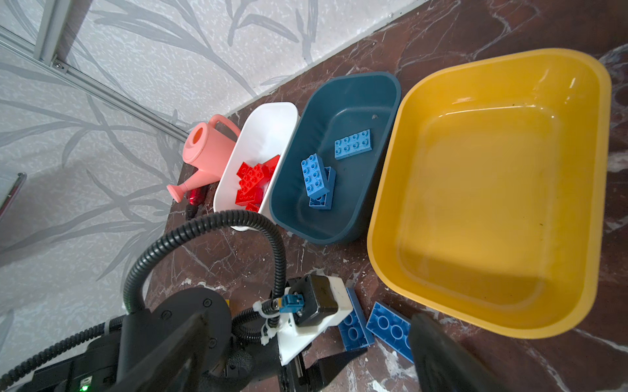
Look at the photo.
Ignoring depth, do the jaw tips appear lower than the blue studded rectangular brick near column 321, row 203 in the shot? Yes.
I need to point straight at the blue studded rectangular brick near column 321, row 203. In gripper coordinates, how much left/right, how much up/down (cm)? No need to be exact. To center the blue studded rectangular brick near column 321, row 203 on the tool axis, the gripper moves 3 centimetres to the right and 8 centimetres down.
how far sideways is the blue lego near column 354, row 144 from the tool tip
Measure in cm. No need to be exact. For the blue lego near column 354, row 144: 8 centimetres to the right.
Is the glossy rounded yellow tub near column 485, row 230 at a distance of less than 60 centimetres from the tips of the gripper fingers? Yes
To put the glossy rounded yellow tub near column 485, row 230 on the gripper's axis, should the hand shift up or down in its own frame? In the gripper's frame, the vertical direction toward the glossy rounded yellow tub near column 485, row 230 is down.
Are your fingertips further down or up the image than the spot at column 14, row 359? The fingertips are further up in the image.
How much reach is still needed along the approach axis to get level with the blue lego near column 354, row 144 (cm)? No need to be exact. 30 centimetres forward.
